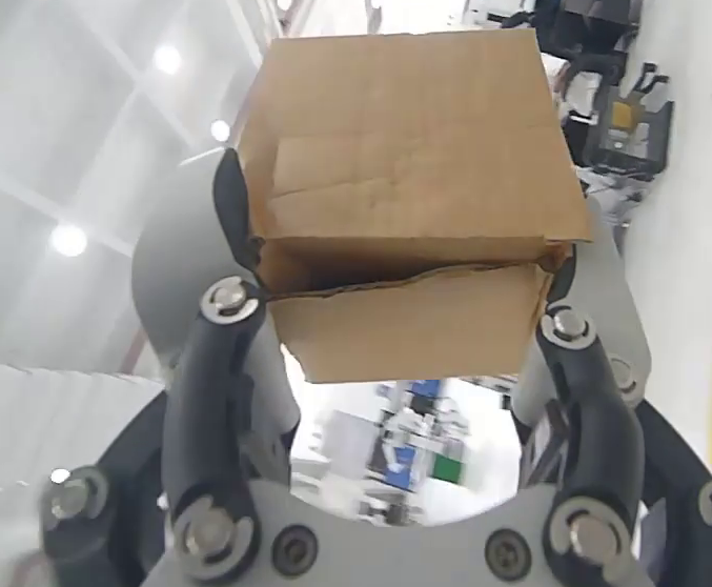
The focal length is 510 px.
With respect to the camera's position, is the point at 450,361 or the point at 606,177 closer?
the point at 450,361

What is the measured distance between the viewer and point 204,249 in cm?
9.7

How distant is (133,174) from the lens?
21.786 ft

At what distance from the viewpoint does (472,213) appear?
10.5 centimetres

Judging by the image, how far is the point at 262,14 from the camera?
23.452ft

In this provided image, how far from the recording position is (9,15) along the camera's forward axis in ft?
15.17

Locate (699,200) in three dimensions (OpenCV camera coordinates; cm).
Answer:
(168.6, -43.5, 227.3)

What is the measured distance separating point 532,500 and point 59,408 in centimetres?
721.1

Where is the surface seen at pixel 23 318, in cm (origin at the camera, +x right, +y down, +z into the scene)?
(-372.1, 26.9, 596.2)

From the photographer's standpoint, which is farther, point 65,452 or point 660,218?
point 65,452

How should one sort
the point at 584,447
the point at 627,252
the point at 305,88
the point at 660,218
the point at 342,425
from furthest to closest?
the point at 342,425
the point at 627,252
the point at 660,218
the point at 305,88
the point at 584,447

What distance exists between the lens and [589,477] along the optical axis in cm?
6.8

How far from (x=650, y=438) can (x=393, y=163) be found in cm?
7.4

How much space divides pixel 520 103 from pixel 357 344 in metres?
0.07

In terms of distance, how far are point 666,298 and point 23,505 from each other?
6.90 metres

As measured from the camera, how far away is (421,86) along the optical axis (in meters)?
0.12

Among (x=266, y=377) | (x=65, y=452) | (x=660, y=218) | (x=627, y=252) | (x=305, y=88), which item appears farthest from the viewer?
(x=65, y=452)

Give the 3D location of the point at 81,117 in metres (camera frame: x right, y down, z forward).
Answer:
(-3.168, -2.001, 5.709)

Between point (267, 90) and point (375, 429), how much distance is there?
8975mm

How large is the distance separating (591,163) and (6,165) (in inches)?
218.64

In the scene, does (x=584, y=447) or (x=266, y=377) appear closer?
(x=584, y=447)

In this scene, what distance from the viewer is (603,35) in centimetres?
387.2

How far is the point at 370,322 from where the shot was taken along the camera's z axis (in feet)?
0.40
